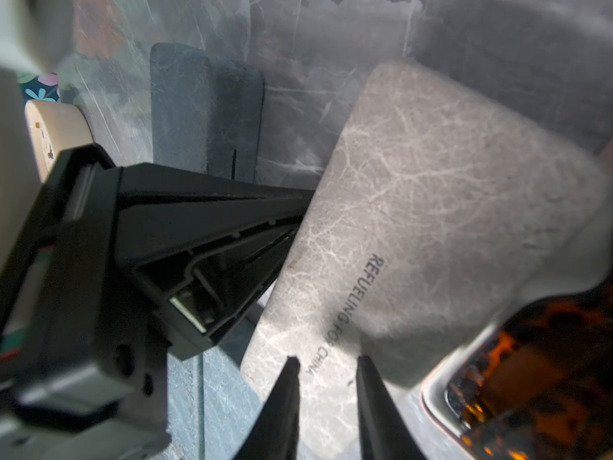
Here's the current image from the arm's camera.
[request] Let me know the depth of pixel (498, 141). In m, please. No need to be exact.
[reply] 0.06
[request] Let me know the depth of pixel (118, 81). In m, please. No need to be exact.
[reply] 0.26
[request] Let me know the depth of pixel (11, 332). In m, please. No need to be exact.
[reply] 0.07
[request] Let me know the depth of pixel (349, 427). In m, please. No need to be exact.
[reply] 0.10
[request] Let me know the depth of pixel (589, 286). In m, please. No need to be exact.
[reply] 0.08
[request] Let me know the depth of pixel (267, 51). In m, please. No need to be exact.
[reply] 0.14
